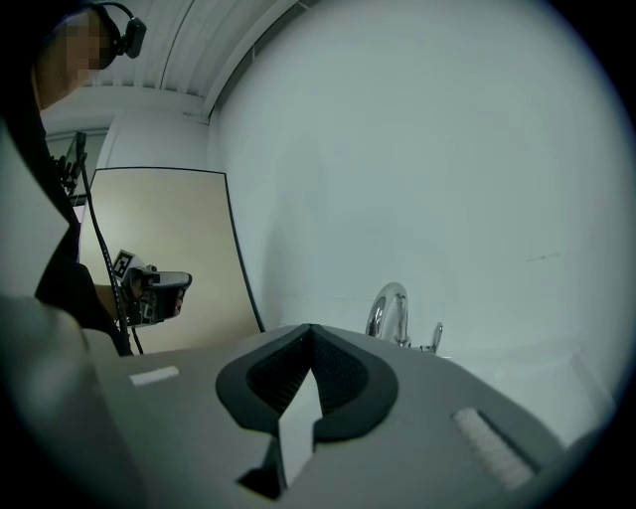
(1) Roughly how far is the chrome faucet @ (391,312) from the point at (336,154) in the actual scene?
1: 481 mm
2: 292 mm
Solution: 1
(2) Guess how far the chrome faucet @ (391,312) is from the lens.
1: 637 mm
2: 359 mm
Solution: 2
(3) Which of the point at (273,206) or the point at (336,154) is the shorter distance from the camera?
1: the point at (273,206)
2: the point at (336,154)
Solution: 2
